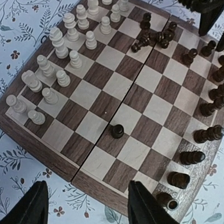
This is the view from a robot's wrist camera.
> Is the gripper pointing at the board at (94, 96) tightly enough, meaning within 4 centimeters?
Yes.
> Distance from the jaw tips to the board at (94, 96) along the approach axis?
14.9 centimeters.
